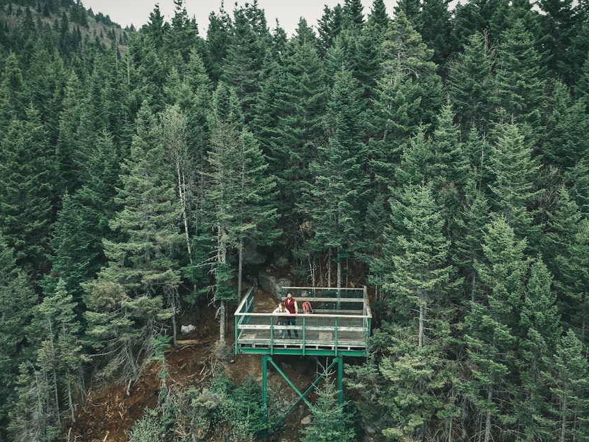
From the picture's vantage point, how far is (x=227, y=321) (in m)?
25.5

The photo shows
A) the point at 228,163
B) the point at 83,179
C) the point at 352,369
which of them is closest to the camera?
the point at 352,369

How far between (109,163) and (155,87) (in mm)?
11236

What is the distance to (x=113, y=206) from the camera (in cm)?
2628

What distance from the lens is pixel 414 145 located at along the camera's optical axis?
19726 millimetres

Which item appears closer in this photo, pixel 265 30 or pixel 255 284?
pixel 255 284

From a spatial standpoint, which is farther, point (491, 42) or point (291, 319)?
point (491, 42)

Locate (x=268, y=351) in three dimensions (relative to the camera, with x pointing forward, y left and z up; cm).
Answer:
(2026, 123, -607)

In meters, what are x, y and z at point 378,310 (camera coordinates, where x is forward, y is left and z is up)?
(23.12, -4.49, -4.74)

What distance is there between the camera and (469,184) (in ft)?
62.3

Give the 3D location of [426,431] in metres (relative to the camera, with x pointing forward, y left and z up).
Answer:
(18.53, -5.64, -8.95)

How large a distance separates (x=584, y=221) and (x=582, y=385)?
6.37m

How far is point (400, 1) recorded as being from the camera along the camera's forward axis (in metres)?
36.7

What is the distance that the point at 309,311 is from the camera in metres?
21.9

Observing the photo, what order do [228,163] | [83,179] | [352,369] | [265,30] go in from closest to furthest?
[352,369] → [228,163] → [83,179] → [265,30]

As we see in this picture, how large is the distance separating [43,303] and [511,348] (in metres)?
22.0

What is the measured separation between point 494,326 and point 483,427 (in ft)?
17.4

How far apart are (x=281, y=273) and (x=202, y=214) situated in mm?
6170

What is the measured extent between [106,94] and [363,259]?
91.4ft

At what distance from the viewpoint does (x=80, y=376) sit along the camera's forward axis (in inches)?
956

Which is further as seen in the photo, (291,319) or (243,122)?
(243,122)

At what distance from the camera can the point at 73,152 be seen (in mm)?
31739

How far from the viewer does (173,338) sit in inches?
979
